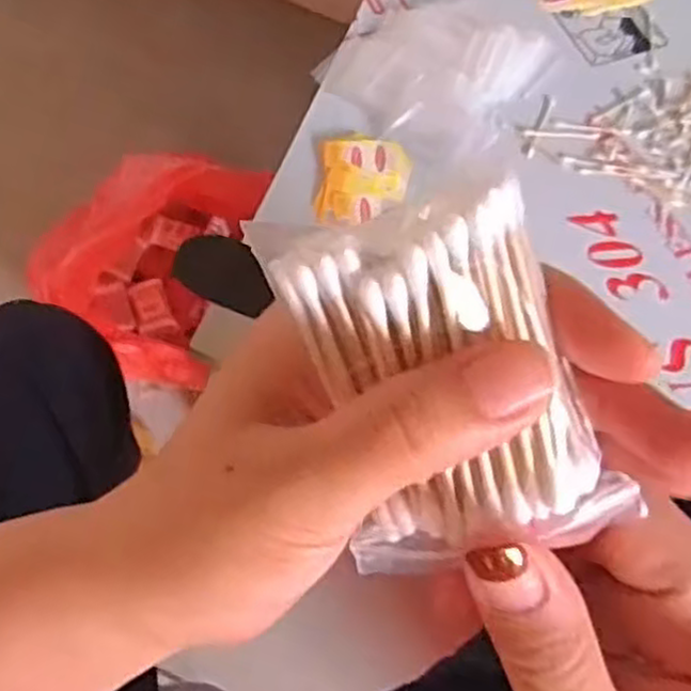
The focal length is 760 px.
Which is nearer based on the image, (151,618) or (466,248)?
(466,248)

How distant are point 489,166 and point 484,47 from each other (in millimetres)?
128

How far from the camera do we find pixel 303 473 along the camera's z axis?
16.5cm

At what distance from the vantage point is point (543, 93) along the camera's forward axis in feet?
2.560

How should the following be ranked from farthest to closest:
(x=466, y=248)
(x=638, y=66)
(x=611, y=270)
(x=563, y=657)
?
(x=638, y=66) → (x=611, y=270) → (x=563, y=657) → (x=466, y=248)

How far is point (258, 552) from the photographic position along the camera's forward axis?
17.0 centimetres

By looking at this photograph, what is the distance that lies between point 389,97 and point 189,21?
33.13 inches

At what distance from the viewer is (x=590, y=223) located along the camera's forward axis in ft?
2.468

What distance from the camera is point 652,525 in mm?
198

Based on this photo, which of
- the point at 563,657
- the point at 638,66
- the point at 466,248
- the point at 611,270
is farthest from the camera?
the point at 638,66

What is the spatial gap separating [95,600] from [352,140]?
1.945ft

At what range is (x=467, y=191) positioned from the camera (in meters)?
0.736

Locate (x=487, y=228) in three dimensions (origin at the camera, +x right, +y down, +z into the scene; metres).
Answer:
(0.027, -0.024, 0.163)

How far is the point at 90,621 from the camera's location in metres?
0.190

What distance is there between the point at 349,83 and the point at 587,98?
0.231m

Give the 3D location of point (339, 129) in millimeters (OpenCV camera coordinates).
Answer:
(-7, -204, 717)

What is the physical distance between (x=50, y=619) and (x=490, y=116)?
670 millimetres

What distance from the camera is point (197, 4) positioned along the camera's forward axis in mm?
1392

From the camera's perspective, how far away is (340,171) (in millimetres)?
702

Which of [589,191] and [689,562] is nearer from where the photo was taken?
[689,562]

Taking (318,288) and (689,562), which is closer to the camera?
(318,288)

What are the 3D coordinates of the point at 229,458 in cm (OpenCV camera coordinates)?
(-2.7, 2.5, 17.7)

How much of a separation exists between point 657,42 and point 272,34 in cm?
83.4
